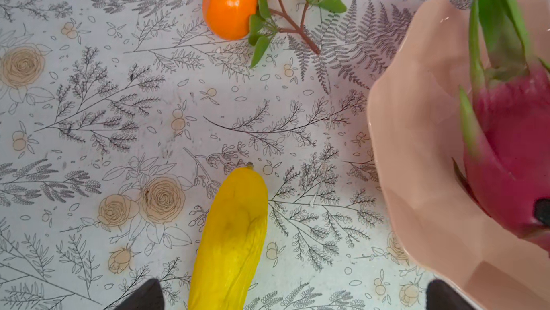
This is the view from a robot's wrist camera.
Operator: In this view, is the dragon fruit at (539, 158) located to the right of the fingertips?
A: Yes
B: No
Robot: A
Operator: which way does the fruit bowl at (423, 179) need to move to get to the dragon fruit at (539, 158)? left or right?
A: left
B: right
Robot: B
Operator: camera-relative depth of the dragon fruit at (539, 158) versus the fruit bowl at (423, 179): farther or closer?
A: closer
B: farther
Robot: A
